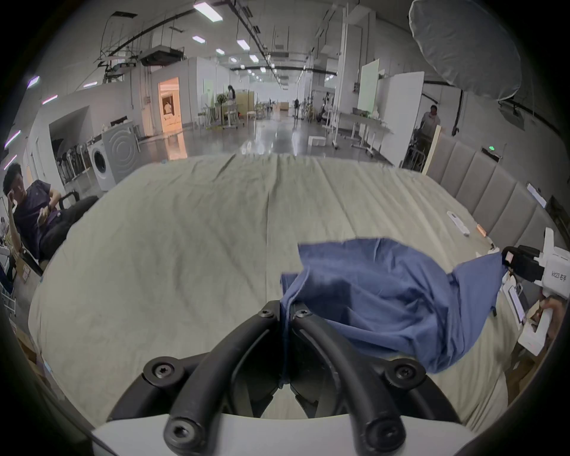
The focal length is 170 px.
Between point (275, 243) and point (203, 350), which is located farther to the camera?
point (275, 243)

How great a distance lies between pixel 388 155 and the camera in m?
2.605

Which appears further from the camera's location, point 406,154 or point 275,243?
point 406,154

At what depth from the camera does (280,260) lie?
331mm

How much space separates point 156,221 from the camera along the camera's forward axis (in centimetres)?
39.6

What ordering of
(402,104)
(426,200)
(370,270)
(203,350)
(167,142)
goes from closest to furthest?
1. (203,350)
2. (370,270)
3. (426,200)
4. (402,104)
5. (167,142)

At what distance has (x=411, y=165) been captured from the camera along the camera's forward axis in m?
2.453

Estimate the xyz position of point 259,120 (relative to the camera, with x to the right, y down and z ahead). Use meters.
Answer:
(-0.935, -3.906, 5.291)

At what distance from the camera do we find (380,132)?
2831mm

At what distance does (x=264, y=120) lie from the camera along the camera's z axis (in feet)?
17.301

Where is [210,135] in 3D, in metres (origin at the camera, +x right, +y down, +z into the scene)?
(-2.003, -2.519, 3.844)

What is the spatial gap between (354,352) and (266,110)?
730.8cm

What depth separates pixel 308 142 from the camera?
3233 mm

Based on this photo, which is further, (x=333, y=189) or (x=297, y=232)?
(x=333, y=189)

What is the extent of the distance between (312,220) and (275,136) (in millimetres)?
3869

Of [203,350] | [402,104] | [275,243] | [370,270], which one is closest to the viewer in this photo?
[203,350]

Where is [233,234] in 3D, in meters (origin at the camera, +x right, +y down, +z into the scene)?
(-0.119, 0.014, 0.377)

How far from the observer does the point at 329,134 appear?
4204 millimetres

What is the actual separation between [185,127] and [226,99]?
6.484 ft

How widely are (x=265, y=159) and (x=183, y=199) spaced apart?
1.472 feet

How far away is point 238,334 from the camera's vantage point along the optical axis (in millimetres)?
68

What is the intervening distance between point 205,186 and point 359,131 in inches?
201.13

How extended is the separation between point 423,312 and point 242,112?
6.995 metres
